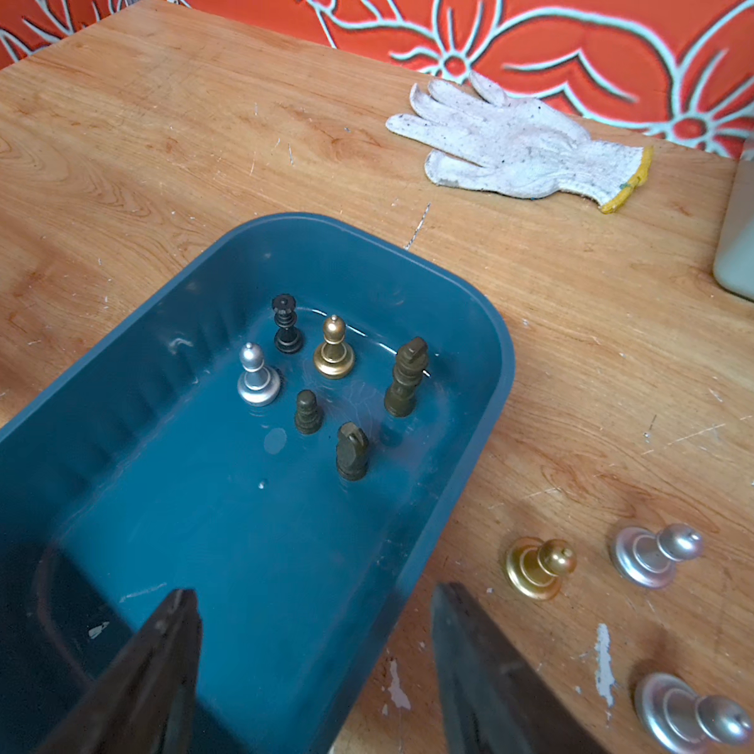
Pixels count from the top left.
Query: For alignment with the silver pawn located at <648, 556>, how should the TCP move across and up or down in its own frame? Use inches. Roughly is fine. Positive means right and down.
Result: [6, 3]
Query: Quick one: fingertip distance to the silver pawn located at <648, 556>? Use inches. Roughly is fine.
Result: 7
